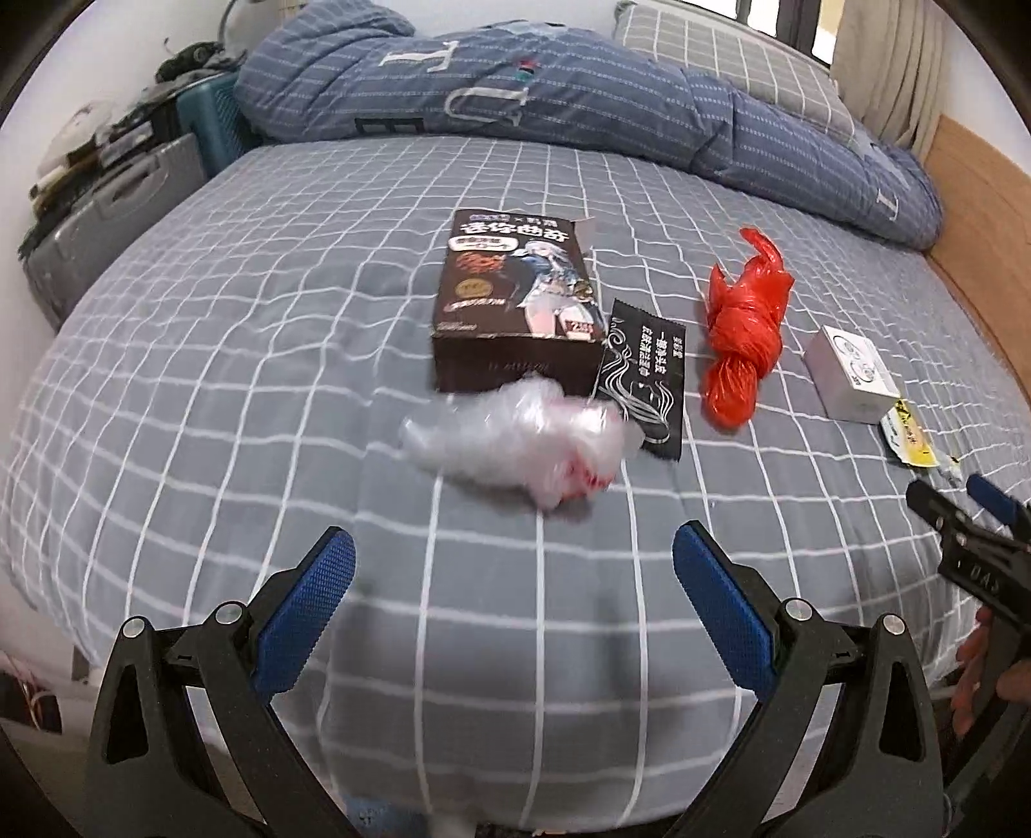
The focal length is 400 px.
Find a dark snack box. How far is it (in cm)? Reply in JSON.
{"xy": [517, 309], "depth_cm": 20.0}
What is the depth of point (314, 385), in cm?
22.0
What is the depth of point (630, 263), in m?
0.336
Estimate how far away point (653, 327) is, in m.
0.271
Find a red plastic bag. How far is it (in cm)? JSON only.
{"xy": [746, 312], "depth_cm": 22.1}
